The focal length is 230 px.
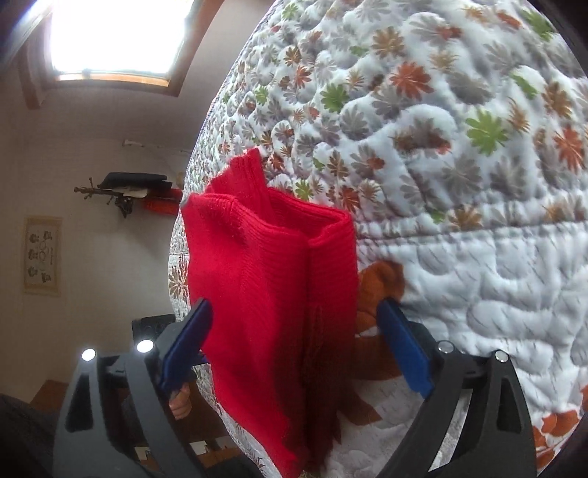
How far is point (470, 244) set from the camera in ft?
0.246

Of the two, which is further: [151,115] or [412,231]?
[151,115]

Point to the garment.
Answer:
(272, 294)

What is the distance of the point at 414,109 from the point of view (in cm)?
7.8

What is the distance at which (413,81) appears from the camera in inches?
2.89

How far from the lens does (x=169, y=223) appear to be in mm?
2390

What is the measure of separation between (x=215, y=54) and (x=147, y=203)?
1.601 m

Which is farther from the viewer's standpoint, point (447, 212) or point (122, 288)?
point (122, 288)

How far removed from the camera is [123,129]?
5.682ft

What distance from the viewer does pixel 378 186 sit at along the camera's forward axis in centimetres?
10.5

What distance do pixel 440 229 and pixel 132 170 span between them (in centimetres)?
294.6

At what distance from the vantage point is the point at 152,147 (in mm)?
2229

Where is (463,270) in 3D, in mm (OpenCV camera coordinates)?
(74, 12, 78)

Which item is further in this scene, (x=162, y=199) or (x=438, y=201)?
(x=162, y=199)

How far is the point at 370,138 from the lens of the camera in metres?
0.102

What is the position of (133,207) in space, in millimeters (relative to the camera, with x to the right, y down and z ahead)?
(-1821, -382, 2051)

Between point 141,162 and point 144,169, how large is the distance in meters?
0.103

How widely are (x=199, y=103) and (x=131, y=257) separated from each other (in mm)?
1781
